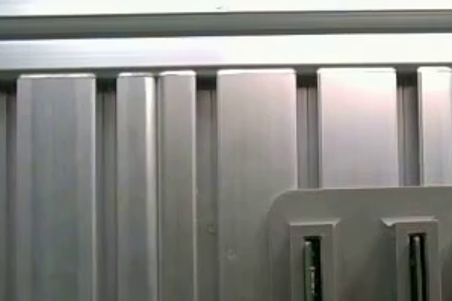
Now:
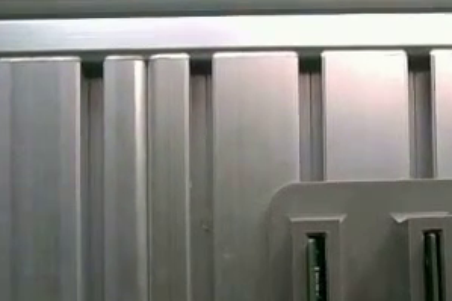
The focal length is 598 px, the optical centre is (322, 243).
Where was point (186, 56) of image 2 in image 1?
[193, 73]
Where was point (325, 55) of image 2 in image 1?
[321, 72]
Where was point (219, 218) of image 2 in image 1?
[223, 222]
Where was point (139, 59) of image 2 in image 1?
[150, 76]
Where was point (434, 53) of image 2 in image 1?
[421, 70]
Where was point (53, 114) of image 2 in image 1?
[71, 126]
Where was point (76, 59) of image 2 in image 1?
[91, 76]
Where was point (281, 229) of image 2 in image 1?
[280, 232]
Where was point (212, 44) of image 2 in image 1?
[217, 62]
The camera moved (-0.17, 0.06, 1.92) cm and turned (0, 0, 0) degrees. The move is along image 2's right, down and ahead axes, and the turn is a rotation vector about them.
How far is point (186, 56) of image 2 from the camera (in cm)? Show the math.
Same point in image 1: (193, 73)
Lens distortion: small
Corrected for the turn = (193, 73) rotated by (0, 0, 0) degrees = (193, 73)
Parallax in y = 73 - 56 = 17 px
Pixels from centre = 73 - 243 = -170 px
Depth = (focal length * move down - pixels from centre * move ahead) / parallax = (598 * 0.06 - (-170) * 1.92) / 17 = (35.88 - (-326.4)) / 17 = 362.28 / 17 = 21.3 cm
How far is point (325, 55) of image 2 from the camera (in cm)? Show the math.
Same point in image 1: (321, 72)
Lens distortion: small
Corrected for the turn = (321, 72) rotated by (0, 0, 0) degrees = (321, 72)
Parallax in y = 72 - 55 = 17 px
Pixels from centre = 72 - 243 = -171 px
Depth = (focal length * move down - pixels from centre * move ahead) / parallax = (598 * 0.06 - (-171) * 1.92) / 17 = (35.88 - (-328.32)) / 17 = 364.2 / 17 = 21.4 cm
